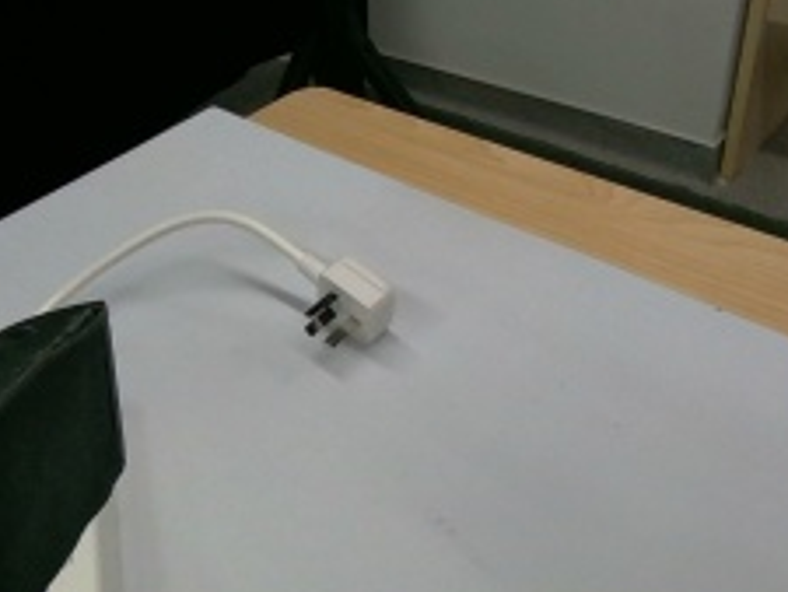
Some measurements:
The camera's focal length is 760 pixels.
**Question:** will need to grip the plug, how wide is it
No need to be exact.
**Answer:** 3 cm

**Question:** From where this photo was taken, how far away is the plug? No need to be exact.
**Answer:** 35 cm

